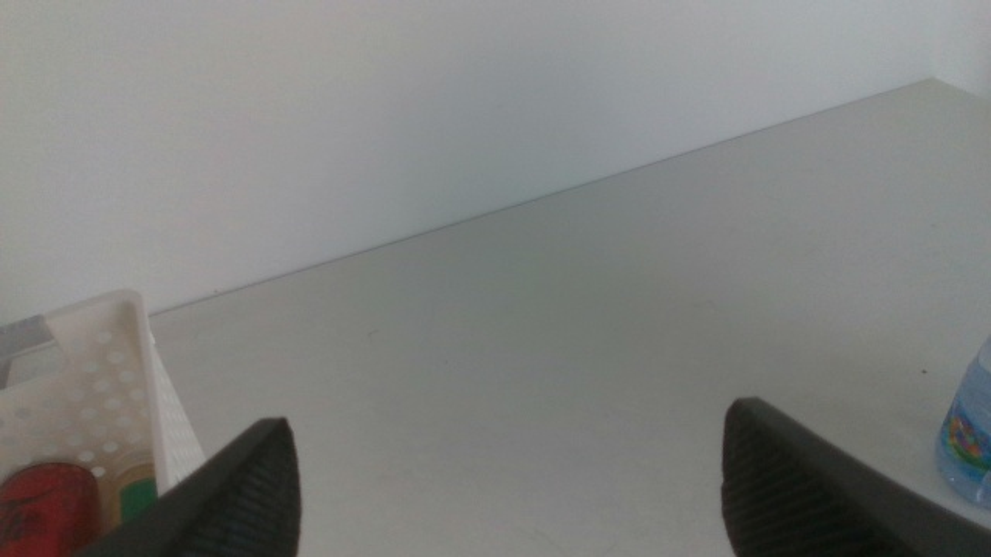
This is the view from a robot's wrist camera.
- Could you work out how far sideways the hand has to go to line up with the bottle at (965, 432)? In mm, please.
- right 257 millimeters
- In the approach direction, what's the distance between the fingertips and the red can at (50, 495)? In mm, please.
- 245 millimeters
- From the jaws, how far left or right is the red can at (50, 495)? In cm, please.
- left 26.9 centimeters
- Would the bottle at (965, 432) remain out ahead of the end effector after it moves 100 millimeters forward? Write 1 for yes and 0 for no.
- 1
